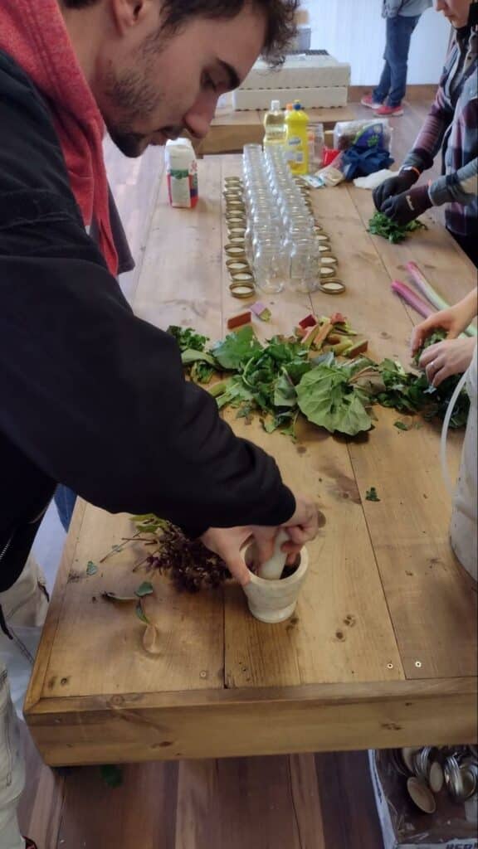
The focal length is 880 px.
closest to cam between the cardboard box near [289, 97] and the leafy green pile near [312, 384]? The leafy green pile
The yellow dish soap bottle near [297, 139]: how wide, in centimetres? 7.6 cm
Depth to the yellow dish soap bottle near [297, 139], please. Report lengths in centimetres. 304.8 cm
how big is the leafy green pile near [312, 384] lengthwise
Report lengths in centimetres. 65.3 cm
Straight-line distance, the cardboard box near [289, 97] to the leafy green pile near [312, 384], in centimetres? 221.8 cm
